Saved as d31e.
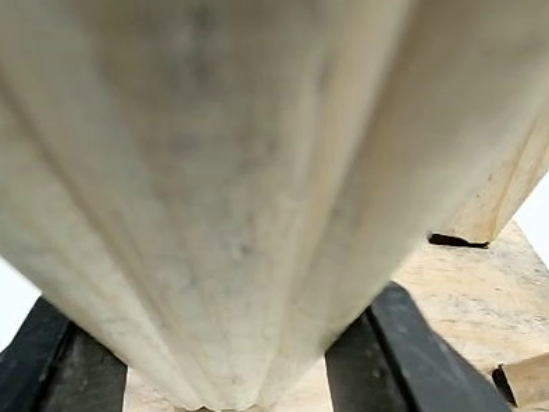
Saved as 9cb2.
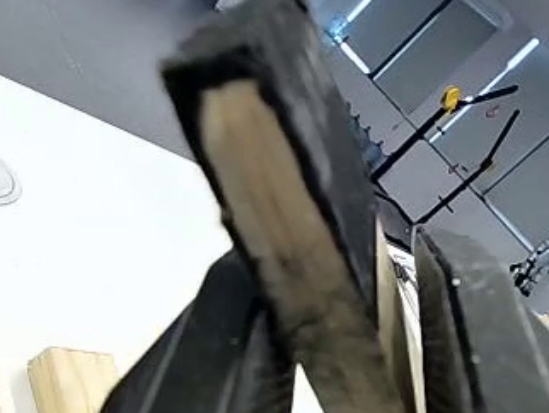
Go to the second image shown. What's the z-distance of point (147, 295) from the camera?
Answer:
~39 centimeters.
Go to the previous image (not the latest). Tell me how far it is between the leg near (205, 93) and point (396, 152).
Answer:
~2 centimeters.
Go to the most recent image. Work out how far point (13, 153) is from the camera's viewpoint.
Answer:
~41 centimeters.
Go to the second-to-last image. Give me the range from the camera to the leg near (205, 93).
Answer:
~4 centimeters.
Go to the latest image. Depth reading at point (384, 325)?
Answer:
~7 centimeters.
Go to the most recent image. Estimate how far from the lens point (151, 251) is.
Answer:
~44 centimeters.
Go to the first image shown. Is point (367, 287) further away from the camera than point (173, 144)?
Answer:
Yes.
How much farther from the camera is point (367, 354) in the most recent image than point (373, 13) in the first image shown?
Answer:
4 centimeters.
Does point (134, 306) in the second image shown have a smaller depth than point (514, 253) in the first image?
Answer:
No.
